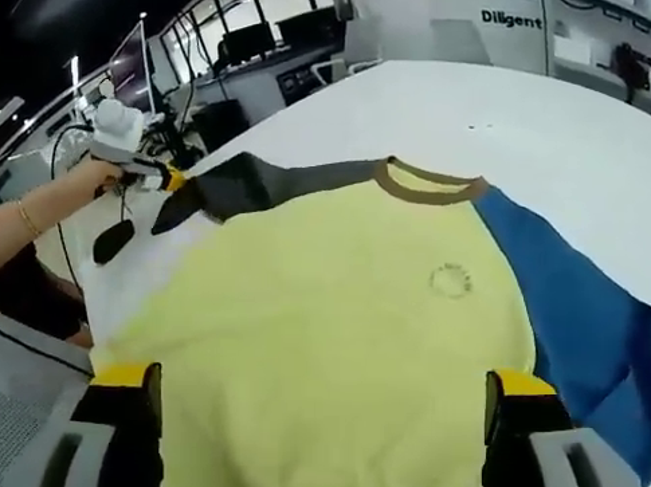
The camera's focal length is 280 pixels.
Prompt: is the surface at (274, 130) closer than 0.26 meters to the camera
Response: no

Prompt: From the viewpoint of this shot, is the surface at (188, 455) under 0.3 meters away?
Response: yes

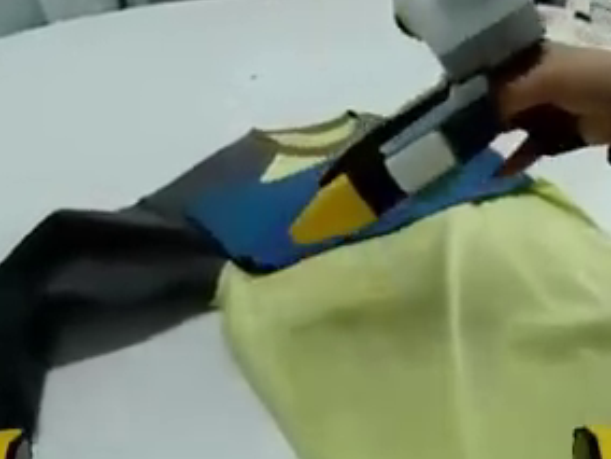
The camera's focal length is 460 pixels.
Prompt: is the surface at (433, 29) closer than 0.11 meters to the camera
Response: no

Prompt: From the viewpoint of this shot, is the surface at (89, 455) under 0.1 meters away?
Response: no

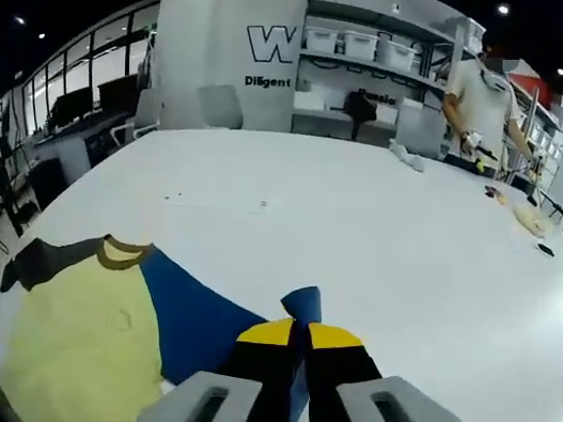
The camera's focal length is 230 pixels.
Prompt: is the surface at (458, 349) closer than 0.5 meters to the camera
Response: yes

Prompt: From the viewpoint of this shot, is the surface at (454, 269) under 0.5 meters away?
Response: yes

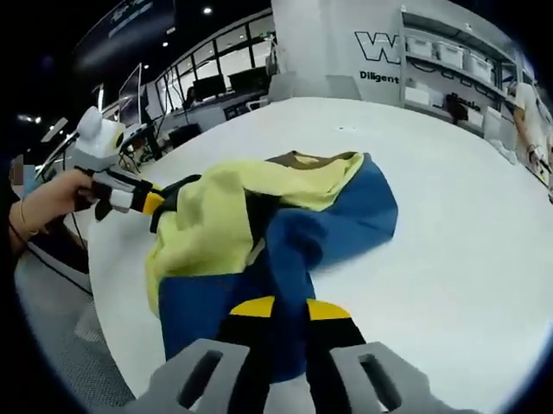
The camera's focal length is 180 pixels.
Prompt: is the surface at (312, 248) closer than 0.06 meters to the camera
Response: no

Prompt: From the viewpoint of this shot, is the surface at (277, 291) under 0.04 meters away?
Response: no

